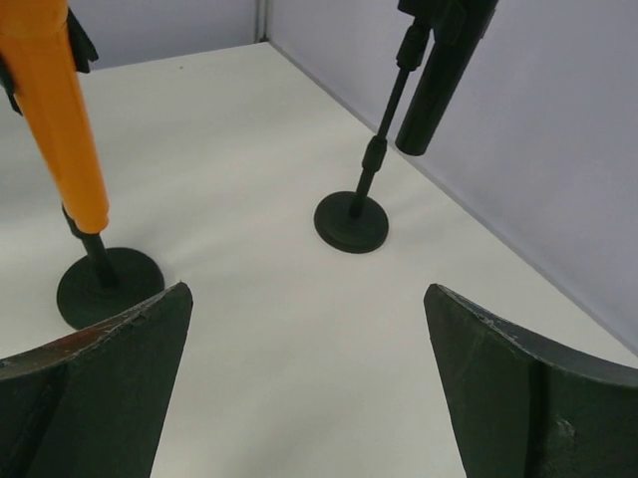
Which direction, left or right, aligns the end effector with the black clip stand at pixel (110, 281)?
Left
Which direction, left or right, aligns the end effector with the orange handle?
Left
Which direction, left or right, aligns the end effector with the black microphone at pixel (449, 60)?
Right
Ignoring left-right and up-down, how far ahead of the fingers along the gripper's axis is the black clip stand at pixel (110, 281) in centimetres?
Around 16 cm
